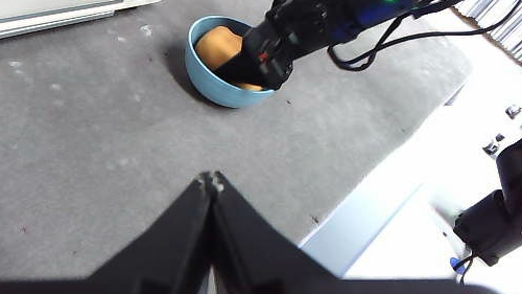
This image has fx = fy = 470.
**Question:** What is the Euclidean distance from the gripper fingertips to the bowl at (208,75)? Roughly is fine.
**Answer:** 37 centimetres

